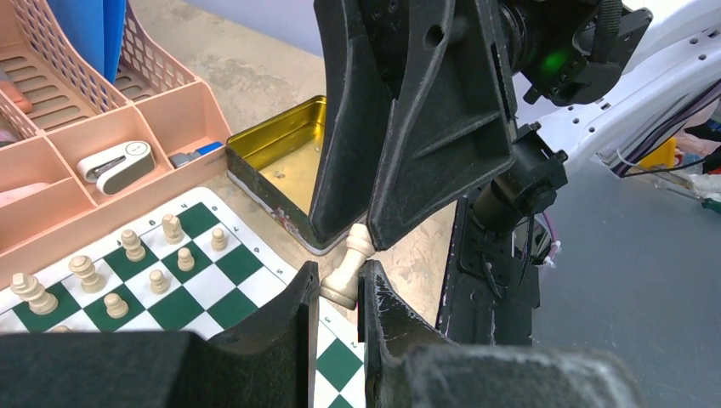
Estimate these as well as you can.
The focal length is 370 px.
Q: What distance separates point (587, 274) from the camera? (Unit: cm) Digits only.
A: 50.8
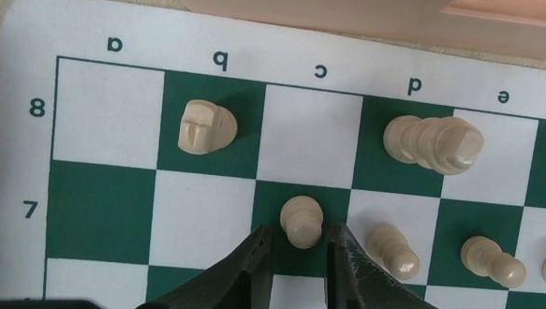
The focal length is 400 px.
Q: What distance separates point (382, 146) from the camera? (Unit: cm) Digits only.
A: 15.3
